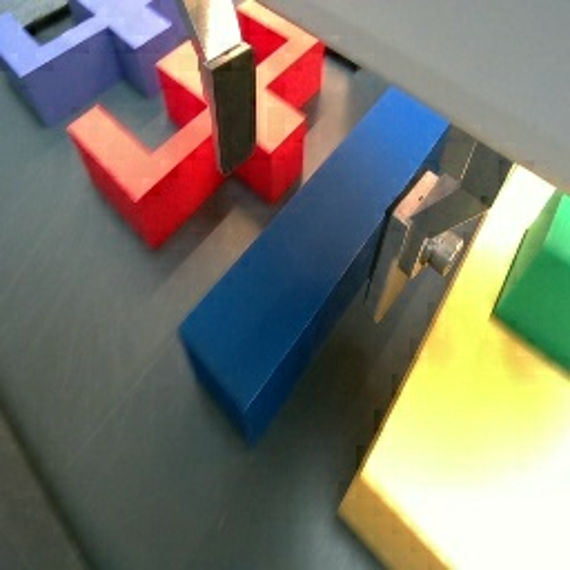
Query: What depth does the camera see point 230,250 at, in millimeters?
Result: 196
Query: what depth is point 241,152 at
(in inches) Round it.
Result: 6
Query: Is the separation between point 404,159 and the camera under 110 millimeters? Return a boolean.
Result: false
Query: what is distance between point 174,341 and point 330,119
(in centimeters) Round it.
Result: 16
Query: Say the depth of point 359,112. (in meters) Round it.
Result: 0.25
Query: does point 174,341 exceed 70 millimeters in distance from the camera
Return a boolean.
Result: true
